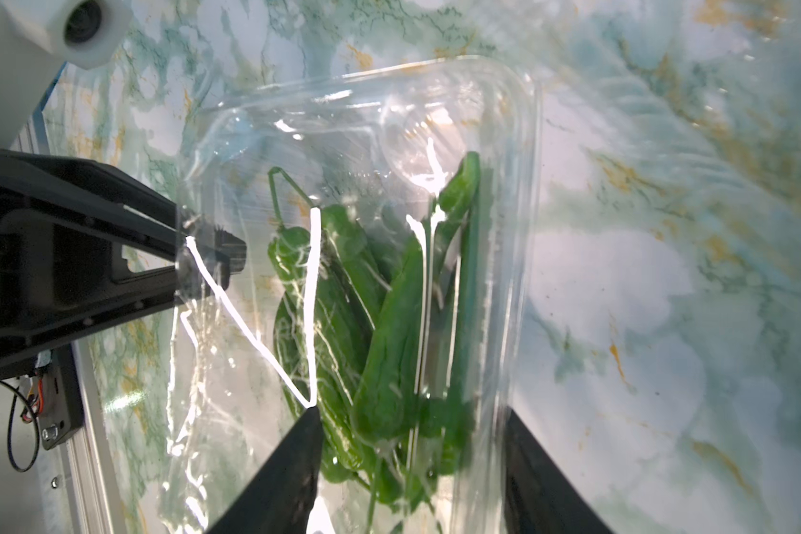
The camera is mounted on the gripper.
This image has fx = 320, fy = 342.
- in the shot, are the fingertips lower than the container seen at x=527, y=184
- Yes.
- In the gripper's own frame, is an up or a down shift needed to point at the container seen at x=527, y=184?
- Up.
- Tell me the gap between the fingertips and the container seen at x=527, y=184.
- 96mm.
